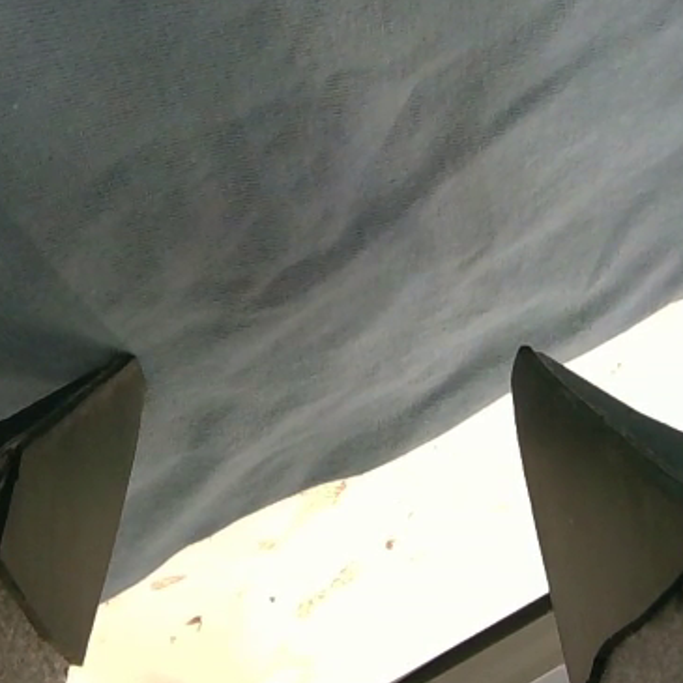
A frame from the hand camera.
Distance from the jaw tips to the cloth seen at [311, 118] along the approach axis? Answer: about 2.3 centimeters
